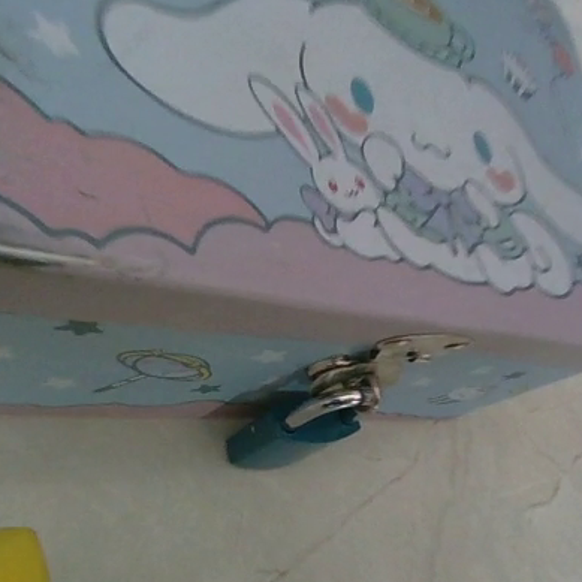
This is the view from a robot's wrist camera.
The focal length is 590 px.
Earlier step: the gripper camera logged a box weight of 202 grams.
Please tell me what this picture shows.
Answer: It shows a closed box decorated with a white cartoon character and a small rabbit, with a blue-green padlock on its metal latch, resting on a pale surface.
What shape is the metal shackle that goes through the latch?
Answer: The shackle is curved, like a U.
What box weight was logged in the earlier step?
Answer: The logged box weight was 202 grams.
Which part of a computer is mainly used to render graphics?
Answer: The graphics processing unit (GPU).
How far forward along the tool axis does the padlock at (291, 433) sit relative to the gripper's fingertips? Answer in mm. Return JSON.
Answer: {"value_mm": 42}
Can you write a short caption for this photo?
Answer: A pastel cartoon box is held shut with a small padlock.
